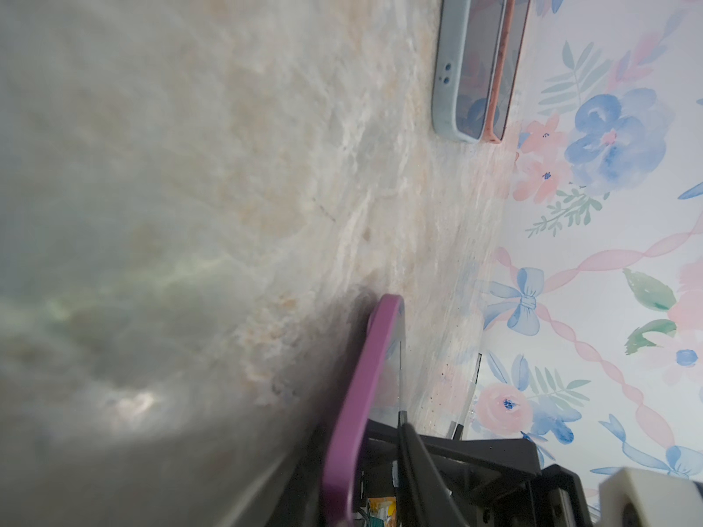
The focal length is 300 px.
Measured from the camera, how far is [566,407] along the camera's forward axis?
0.613m

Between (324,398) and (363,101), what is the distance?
3.45 inches

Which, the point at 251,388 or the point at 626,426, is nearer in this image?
the point at 251,388

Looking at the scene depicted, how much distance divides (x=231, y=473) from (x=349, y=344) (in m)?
0.050

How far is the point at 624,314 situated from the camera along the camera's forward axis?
0.521 metres

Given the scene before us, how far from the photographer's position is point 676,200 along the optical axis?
0.451m

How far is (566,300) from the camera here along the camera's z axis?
568mm

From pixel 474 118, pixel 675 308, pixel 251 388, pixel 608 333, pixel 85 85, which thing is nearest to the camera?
pixel 85 85

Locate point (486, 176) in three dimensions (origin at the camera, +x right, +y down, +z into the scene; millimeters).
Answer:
(135, -81, 290)

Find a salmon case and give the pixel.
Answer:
[498, 100]

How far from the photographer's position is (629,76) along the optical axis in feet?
1.486

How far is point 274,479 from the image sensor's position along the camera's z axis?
0.082 meters

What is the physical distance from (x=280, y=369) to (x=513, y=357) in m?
0.718

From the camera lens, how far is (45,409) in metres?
0.039

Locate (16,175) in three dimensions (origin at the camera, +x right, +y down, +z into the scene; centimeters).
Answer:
(-3.6, -0.9, 3.4)

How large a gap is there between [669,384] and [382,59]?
0.752 meters

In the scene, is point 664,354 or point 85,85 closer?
point 85,85

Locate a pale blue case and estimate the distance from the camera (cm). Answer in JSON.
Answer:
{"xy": [446, 91], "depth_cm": 12.5}

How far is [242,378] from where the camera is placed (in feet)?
0.215
